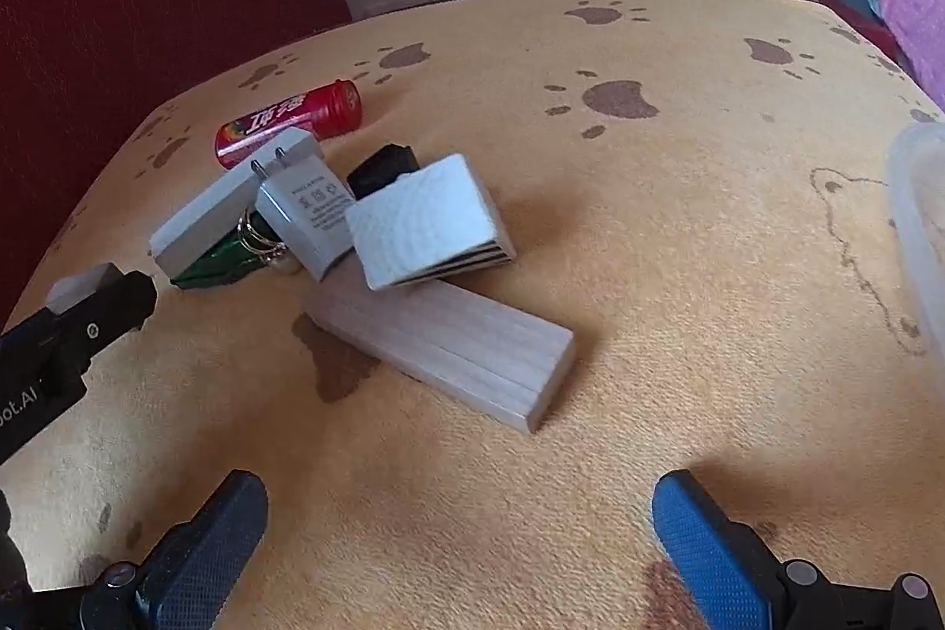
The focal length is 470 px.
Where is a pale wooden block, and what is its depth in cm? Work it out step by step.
Pixel: (469, 346)
Edges: (417, 378), (460, 289)
Span in pixels = sqrt((460 - 417)^2 + (378 - 289)^2) = 99 px
Actual span: about 3.1 cm
Depth = focal length * actual span / span in pixels = 470 * 3.1 / 99 = 14.7 cm
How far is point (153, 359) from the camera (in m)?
0.189
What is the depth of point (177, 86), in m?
0.534
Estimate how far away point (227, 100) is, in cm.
35.6
